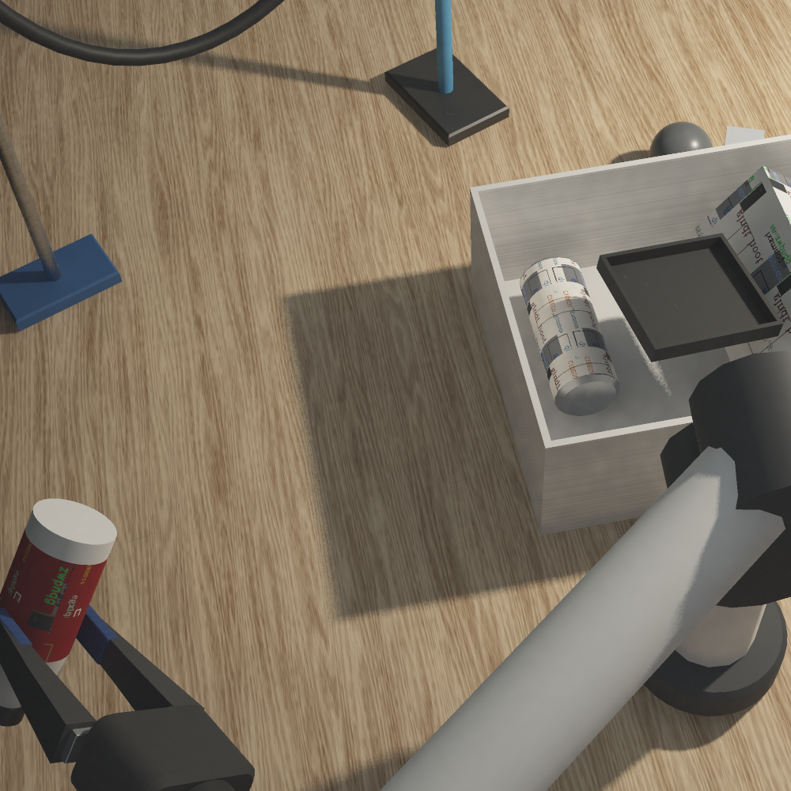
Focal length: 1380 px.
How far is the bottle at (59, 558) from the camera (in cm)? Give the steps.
True size ≈ 9.0 cm
Endpoints: (28, 637), (82, 504)
Apparent size = √((82 − 28)² + (637 − 504)²) = 144 px
Depth = focal length × true size / apparent size = 1380 × 9.0 / 144 = 86.2 cm
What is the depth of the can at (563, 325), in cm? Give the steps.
True size ≈ 13.8 cm
Endpoints: (542, 260), (593, 413)
Apparent size = √((593 − 542)² + (413 − 260)²) = 161 px
Depth = focal length × true size / apparent size = 1380 × 13.8 / 161 = 118.3 cm
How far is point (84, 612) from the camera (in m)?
0.89
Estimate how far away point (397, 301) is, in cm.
121.2
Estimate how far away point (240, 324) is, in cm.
120.7
